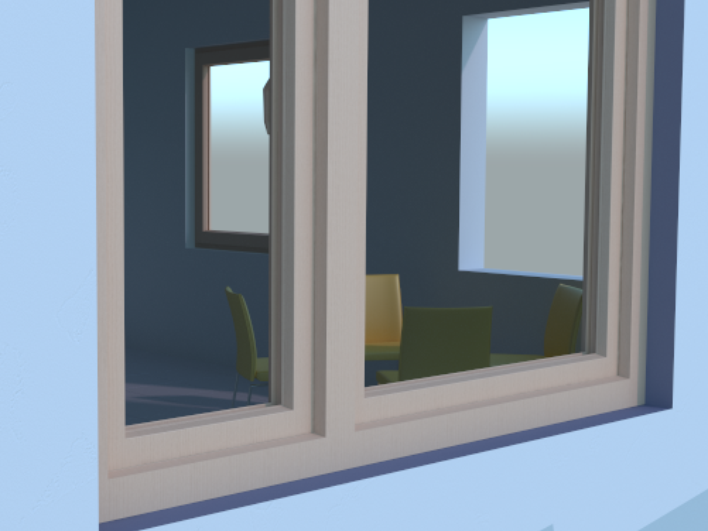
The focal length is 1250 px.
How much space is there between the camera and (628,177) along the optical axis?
2.73 metres

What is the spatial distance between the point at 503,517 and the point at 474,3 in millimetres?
4255

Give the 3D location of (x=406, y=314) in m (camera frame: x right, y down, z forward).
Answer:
(0.20, 0.19, 4.82)

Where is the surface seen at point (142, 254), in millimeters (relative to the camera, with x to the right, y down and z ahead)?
(-1413, -71, 8271)

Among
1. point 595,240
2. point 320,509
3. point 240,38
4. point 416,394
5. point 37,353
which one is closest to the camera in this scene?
point 37,353

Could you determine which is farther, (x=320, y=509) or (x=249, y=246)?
(x=249, y=246)

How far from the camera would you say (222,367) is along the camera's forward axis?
7.65 m

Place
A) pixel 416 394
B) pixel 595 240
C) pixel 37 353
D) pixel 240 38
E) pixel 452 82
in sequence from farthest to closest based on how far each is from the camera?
pixel 240 38
pixel 452 82
pixel 595 240
pixel 416 394
pixel 37 353

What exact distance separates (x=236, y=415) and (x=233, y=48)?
19.2 feet

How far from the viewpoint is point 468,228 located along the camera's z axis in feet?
21.0

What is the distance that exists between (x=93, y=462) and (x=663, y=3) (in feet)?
5.45

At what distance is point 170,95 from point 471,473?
603 centimetres

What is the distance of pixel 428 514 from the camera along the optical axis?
7.24 ft

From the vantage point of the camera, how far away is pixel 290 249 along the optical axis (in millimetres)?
2067

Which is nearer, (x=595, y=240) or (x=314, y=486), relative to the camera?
(x=314, y=486)

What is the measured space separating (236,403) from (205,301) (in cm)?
143

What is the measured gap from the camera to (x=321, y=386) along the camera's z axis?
2107 mm

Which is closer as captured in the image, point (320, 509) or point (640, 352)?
point (320, 509)

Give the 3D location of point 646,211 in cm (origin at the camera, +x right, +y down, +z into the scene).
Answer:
(63, -12, 276)

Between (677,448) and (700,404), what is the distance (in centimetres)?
12

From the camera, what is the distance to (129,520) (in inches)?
71.1

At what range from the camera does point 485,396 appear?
2.45m

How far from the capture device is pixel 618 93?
8.87 ft
